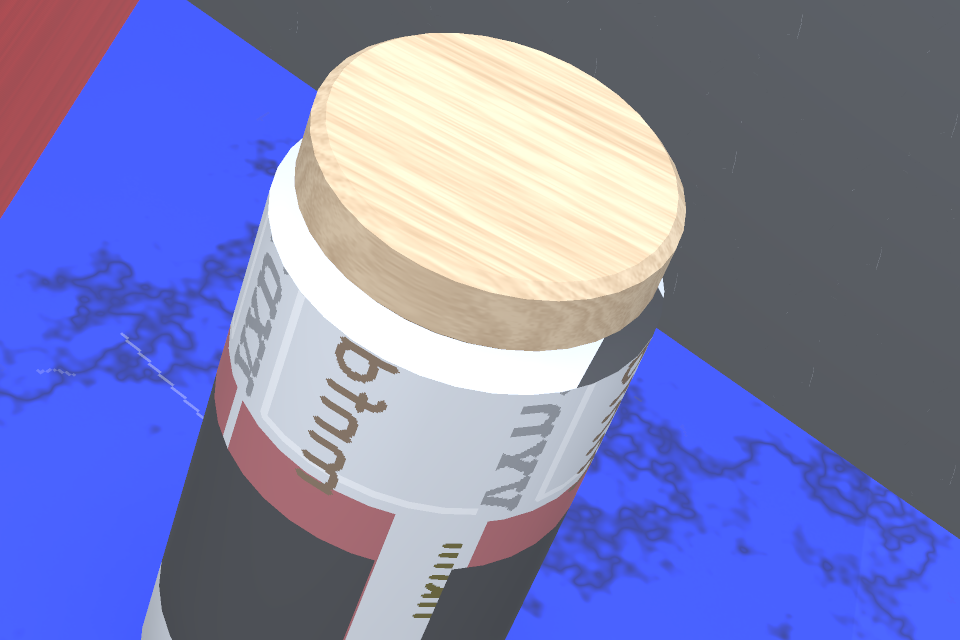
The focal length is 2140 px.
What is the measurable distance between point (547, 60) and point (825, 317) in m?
0.447

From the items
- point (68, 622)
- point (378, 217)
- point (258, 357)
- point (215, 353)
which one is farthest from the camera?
point (215, 353)

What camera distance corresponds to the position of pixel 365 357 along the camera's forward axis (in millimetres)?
327

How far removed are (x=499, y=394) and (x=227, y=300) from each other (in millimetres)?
188

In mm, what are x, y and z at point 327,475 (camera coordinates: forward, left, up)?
(346, 25, -25)

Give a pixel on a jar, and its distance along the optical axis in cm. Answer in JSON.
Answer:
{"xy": [421, 350], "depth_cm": 32.6}

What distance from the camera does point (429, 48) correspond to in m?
0.350

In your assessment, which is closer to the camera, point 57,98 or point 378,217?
point 57,98

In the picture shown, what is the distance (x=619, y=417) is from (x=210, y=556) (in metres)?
0.160

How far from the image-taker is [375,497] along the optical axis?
0.345 metres

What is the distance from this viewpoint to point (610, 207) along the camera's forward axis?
1.097 feet

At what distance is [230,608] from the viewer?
1.239 feet

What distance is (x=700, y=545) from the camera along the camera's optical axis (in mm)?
492

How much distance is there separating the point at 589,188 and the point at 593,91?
0.082 feet

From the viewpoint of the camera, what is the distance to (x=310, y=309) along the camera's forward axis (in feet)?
1.084

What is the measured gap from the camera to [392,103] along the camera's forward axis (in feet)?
1.106

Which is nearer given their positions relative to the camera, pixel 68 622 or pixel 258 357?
pixel 258 357

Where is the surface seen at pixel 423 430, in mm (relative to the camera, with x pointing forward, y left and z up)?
(333, 9, -17)
